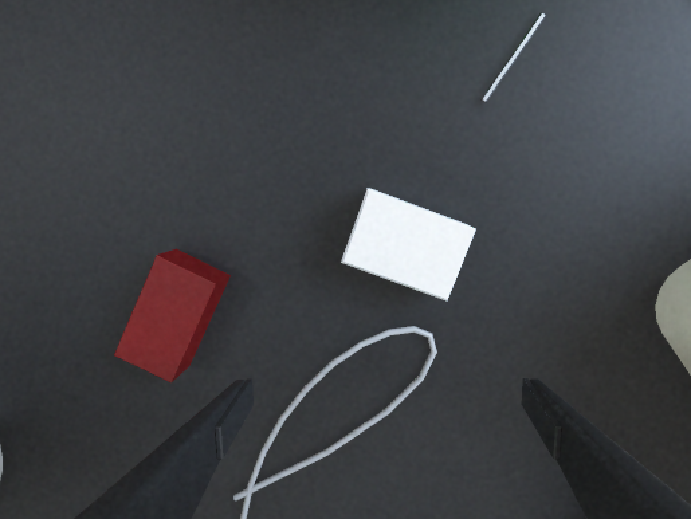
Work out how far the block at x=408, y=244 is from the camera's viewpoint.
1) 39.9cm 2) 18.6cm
2
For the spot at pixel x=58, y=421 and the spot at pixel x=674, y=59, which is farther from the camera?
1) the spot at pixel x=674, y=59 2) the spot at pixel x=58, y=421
2
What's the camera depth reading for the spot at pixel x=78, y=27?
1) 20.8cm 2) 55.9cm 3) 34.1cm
1
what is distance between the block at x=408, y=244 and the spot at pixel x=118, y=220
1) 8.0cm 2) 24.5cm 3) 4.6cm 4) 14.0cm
4
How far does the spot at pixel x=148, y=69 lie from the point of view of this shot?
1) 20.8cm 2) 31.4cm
1
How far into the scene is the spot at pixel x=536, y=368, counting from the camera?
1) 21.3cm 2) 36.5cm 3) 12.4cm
1
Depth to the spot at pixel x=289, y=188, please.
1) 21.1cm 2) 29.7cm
1
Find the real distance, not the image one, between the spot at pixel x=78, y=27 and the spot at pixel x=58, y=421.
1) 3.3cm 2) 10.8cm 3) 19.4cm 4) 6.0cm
3
